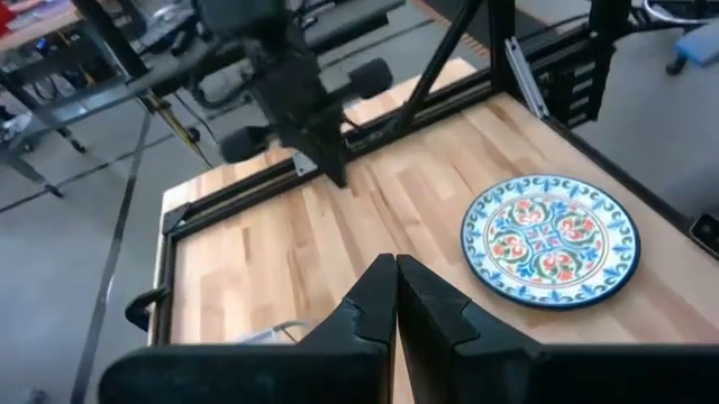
From where the picture was taken, the spot at (513, 207) is about 52.2 cm away.
Along the camera's viewing axis, the spot at (367, 83) is 35.0 cm out.
The camera sees the spot at (533, 190) at a depth of 52.7 cm.
